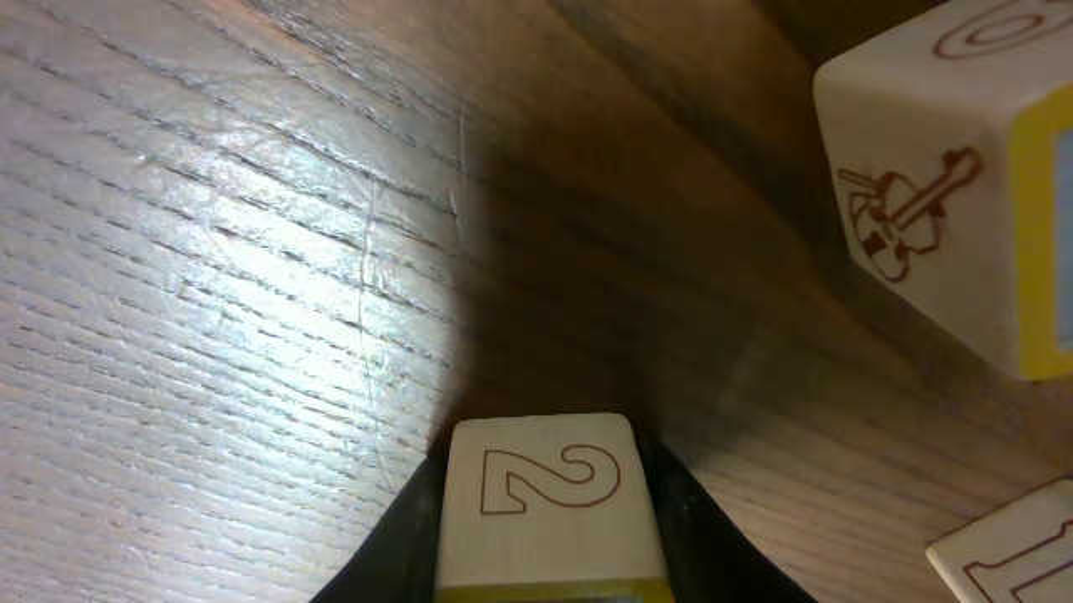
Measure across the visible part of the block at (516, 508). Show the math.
Physical size ~ 2.9 cm
Endpoints: (442, 509), (650, 507)
Size in pixels = sqrt((650 - 442)**2 + (509 - 507)**2) = 208 px
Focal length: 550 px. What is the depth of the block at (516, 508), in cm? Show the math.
Depth = focal length * physical size / size in pixels = 550 * 2.9 / 208 = 7.7 cm
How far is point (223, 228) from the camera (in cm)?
7.2
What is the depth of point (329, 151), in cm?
6.7
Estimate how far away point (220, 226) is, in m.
0.071
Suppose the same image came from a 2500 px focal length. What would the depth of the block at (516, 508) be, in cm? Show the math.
Depth = focal length * physical size / size in pixels = 2500 * 2.9 / 208 = 34.9 cm
